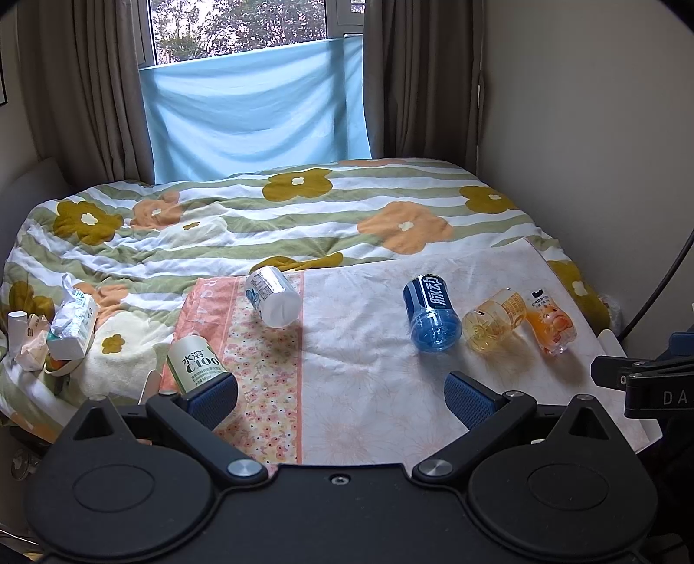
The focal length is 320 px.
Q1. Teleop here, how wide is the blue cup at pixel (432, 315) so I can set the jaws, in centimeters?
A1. About 5.8 cm, judging by the image.

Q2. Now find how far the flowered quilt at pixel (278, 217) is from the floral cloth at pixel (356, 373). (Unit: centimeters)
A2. I'd say 76.6 cm.

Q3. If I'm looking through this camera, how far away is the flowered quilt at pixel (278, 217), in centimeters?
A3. About 102.8 cm.

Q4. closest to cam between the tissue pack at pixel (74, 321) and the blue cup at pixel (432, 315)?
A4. Pretty sure it's the blue cup.

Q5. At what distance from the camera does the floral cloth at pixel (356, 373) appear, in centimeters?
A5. 39.4 cm.

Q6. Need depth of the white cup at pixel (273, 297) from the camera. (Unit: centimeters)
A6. Roughly 42.1 cm from the viewpoint.

